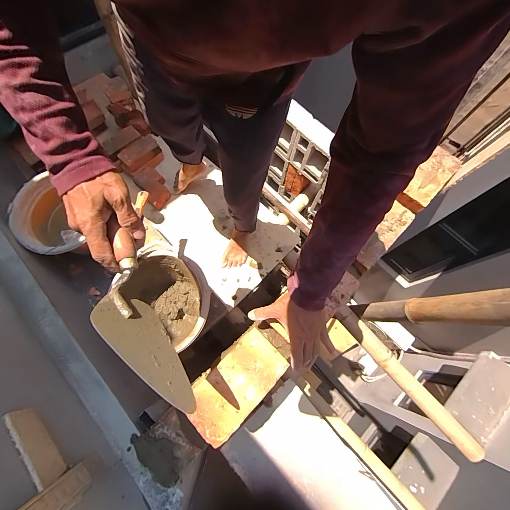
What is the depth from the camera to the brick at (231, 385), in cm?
48.1
